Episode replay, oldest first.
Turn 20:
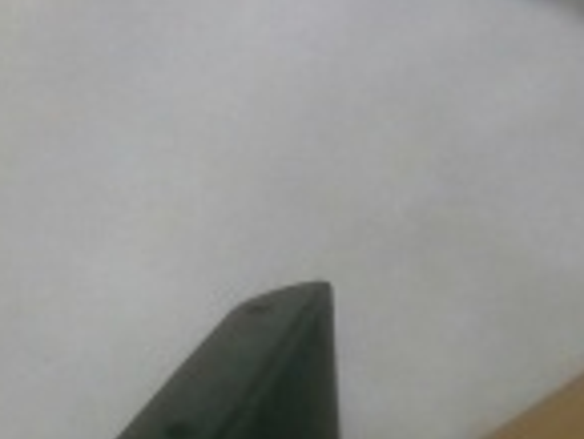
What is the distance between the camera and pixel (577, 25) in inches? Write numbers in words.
Five inches
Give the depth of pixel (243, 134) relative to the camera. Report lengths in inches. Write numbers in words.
Six inches
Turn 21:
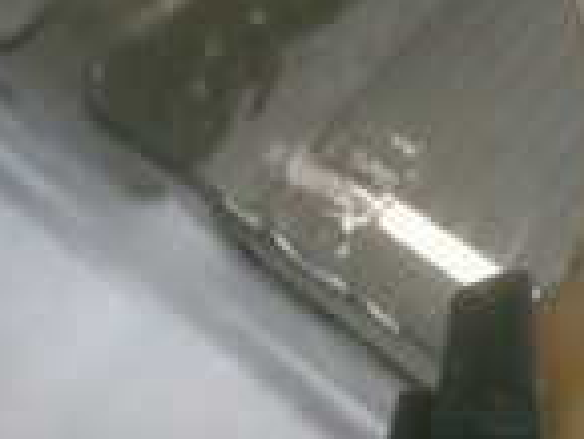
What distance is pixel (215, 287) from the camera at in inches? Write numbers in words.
Eleven inches
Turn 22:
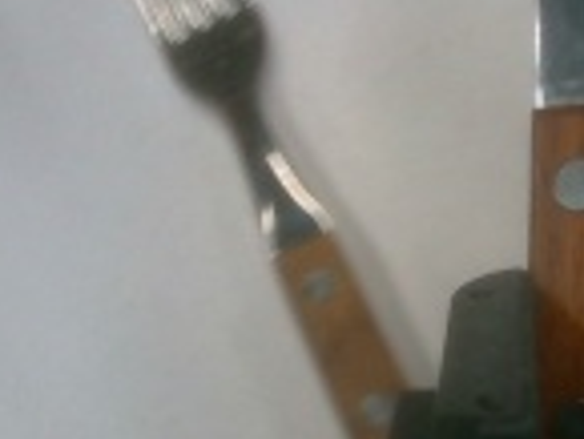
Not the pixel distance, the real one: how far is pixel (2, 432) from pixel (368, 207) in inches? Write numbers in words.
Four inches
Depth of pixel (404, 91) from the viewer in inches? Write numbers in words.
Eight inches
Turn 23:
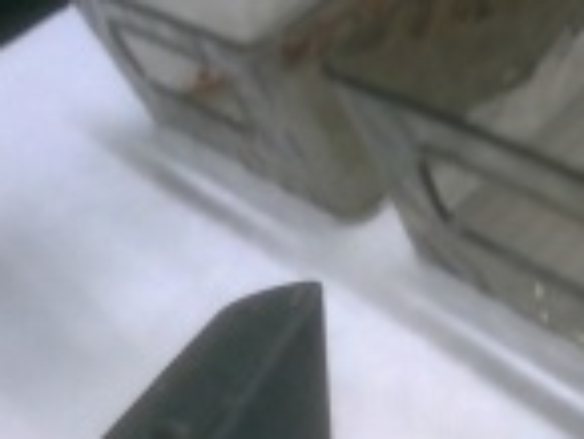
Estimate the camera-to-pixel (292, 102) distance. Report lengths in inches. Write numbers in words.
Eleven inches
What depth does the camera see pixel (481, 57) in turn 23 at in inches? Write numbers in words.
Eleven inches
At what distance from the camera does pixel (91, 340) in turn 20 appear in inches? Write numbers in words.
Six inches
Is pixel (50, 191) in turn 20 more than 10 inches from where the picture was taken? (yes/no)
No
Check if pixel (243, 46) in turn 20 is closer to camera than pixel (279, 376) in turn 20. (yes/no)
No
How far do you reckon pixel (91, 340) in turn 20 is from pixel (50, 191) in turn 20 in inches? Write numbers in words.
One inch
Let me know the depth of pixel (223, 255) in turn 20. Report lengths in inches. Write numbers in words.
Five inches
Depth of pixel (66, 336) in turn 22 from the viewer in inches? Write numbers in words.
Eight inches
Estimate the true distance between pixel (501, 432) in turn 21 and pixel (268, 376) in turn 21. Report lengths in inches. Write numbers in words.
Seven inches
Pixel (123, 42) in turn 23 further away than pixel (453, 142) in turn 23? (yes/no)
Yes
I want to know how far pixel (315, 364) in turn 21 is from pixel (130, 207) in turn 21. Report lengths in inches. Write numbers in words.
Three inches
